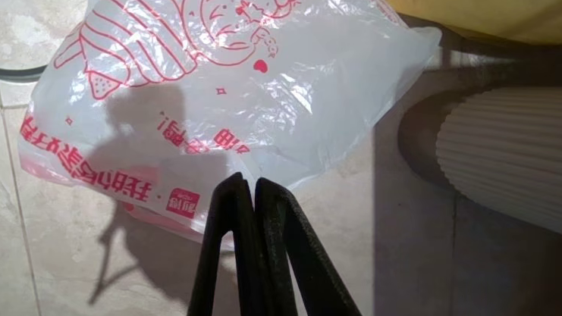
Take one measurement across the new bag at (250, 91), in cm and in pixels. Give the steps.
True span ≈ 33.4 cm
Edges: (85, 13), (358, 143)
Span in pixels = √((358 - 85)² + (143 - 13)²) = 302 px
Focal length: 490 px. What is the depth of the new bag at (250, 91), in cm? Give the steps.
Distance = focal length × true span / span in pixels = 490 × 33.4 / 302 = 54.2 cm
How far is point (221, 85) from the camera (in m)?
0.520
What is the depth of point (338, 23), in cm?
52.6
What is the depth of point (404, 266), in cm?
74.0
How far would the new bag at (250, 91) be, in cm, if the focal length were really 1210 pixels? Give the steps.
Distance = focal length × true span / span in pixels = 1210 × 33.4 / 302 = 133.8 cm
